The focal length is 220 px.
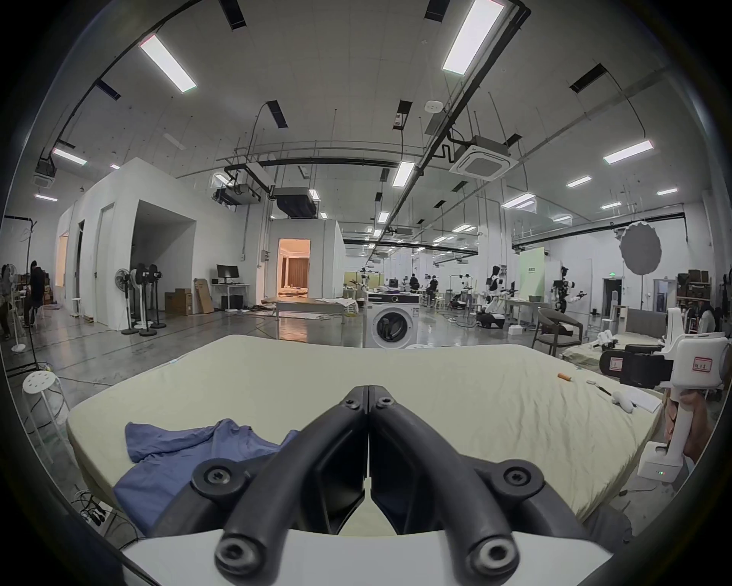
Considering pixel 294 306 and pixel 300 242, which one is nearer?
pixel 294 306

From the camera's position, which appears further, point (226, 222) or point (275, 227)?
point (275, 227)

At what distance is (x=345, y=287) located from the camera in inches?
311.46

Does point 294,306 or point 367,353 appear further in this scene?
point 294,306

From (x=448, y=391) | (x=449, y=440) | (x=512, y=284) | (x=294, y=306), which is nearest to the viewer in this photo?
(x=449, y=440)

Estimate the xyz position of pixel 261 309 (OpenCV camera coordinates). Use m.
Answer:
(-3.225, 0.488, 6.110)

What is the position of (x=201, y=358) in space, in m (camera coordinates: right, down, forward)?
(-0.745, 0.292, 0.761)

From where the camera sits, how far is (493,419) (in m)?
0.50

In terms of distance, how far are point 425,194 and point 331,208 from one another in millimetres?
4244

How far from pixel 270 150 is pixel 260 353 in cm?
738.4

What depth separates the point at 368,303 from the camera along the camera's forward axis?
2.34 meters

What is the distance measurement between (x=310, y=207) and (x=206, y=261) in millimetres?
3485

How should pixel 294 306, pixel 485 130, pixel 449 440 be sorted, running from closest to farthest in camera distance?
pixel 449 440 → pixel 294 306 → pixel 485 130

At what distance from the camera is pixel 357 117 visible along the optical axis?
4.51m

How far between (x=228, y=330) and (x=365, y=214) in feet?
24.20

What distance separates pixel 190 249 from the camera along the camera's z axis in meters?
4.14

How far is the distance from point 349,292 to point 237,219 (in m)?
4.57

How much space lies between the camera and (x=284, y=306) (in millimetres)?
2264

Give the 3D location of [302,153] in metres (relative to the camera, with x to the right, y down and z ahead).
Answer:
(-2.107, -4.607, 5.991)

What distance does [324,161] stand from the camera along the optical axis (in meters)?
4.39

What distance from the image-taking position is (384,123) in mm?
4692

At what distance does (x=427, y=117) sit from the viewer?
428.5 centimetres

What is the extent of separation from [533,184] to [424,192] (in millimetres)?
4845
